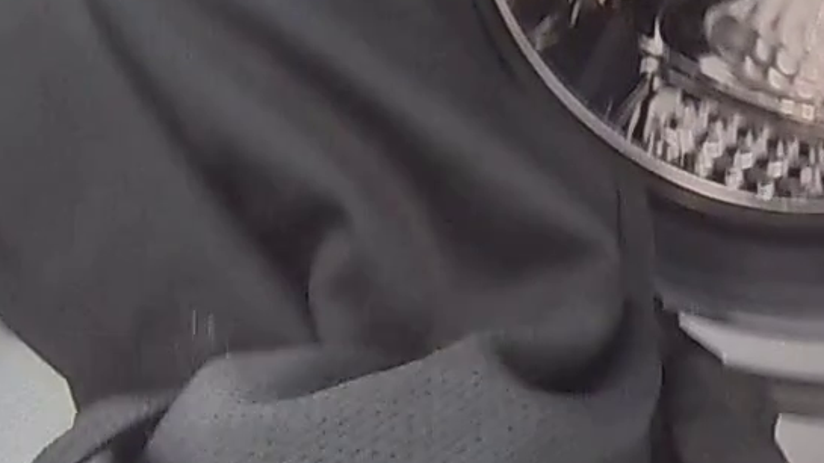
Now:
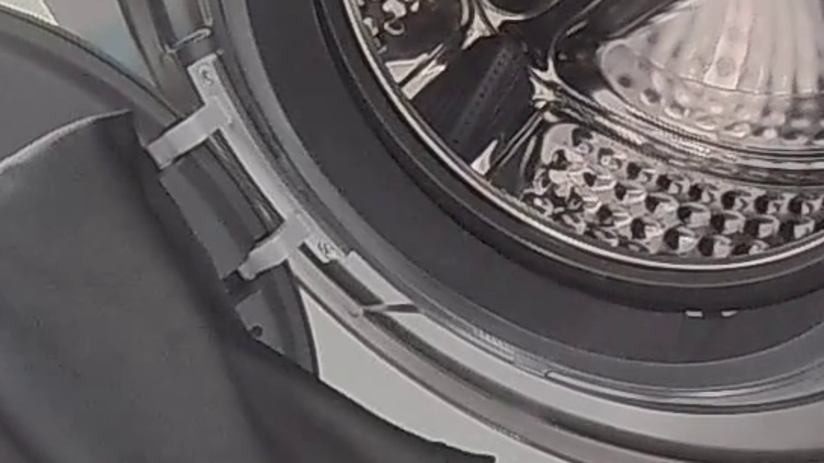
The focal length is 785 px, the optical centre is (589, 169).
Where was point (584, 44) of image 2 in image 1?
[691, 12]
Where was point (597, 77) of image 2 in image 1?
[704, 44]
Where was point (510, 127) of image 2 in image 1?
[622, 93]
